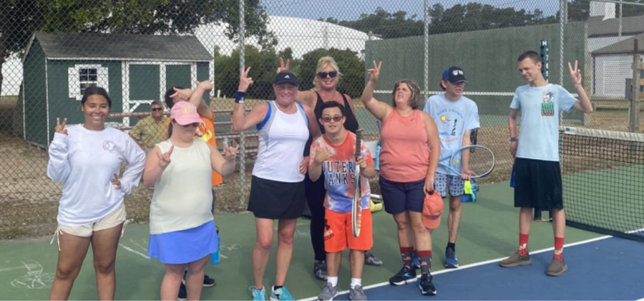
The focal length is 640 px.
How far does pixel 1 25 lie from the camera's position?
47.0 feet

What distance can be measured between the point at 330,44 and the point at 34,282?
5936 mm

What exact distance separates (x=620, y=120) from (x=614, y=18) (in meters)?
31.8

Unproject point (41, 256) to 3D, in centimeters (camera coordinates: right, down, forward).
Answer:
(-276, 104, 632)

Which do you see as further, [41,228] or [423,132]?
[41,228]

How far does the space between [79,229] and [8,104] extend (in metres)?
19.7

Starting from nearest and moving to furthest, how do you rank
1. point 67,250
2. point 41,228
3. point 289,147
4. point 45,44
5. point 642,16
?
point 67,250, point 289,147, point 41,228, point 45,44, point 642,16

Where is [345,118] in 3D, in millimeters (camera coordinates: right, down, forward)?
(208, -277, 5586)

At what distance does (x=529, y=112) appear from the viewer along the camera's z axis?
6004mm

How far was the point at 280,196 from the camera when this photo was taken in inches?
192

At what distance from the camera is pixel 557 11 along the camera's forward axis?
1297 cm

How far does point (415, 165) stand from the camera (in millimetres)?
5270

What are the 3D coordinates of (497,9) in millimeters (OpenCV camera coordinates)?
(4121, -3299, 15078)

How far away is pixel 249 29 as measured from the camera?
9.38 m

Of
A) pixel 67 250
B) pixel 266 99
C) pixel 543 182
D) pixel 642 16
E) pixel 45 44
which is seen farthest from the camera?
pixel 642 16

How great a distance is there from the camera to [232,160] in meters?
4.13

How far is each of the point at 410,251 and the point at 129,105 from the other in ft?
35.4

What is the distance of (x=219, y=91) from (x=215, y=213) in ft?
15.2

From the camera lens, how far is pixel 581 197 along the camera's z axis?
31.1ft

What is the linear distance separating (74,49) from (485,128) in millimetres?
11284

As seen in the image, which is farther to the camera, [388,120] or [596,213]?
[596,213]

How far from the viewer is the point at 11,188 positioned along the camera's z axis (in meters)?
10.3
